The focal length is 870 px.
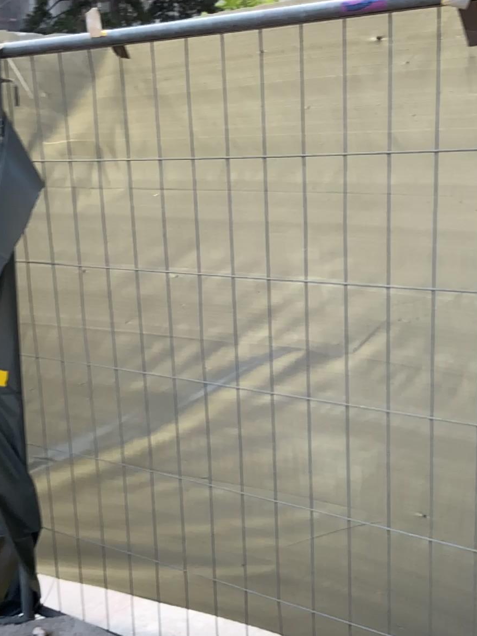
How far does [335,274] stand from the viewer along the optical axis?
243 cm

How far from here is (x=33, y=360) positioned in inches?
123

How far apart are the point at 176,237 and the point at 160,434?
68 centimetres

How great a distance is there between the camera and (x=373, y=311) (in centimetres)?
241

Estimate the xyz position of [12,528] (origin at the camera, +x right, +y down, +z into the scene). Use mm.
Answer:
(-734, 684, 2801)

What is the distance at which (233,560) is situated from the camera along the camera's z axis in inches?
115

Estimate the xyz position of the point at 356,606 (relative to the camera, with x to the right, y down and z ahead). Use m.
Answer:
(0.37, 0.90, 2.71)

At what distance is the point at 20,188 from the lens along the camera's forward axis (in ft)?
8.13

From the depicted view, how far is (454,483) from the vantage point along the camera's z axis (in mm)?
2435

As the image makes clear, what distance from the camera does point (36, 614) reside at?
2.76 m

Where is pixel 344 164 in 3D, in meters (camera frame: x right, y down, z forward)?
(0.27, -0.39, 2.25)

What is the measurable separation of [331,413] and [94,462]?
937mm

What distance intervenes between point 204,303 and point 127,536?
3.07 feet

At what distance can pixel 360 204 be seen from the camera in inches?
90.0

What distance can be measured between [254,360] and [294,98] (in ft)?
2.77

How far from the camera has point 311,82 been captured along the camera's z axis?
2146 mm
